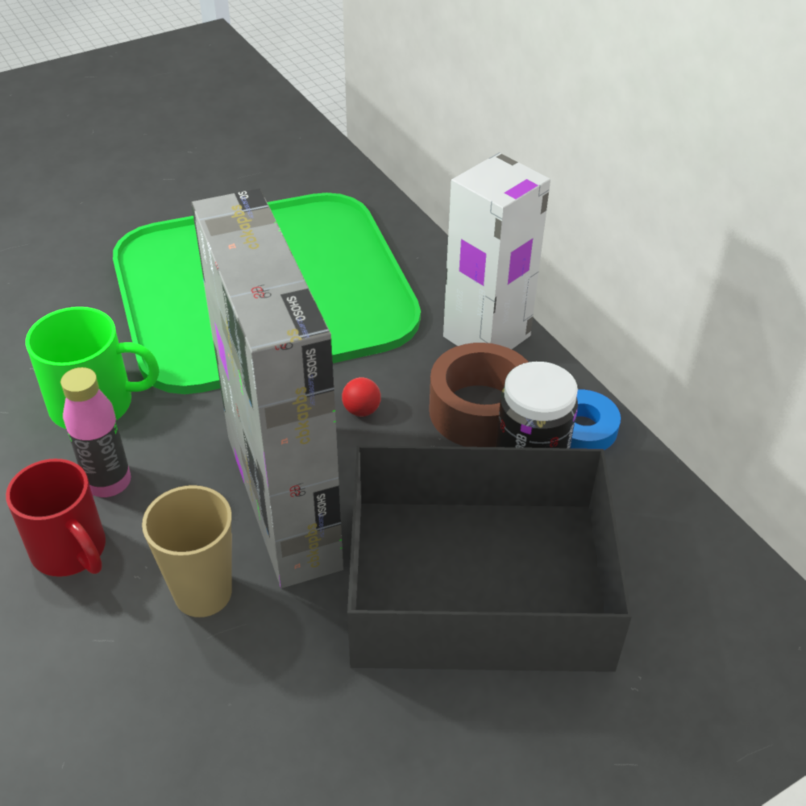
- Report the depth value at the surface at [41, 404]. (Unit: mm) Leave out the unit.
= 1090
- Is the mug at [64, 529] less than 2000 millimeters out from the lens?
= yep
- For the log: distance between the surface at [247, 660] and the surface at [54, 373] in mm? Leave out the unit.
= 342
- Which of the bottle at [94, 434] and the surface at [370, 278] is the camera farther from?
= surface at [370, 278]
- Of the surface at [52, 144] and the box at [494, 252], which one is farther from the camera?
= surface at [52, 144]
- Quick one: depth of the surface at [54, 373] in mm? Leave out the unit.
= 1007
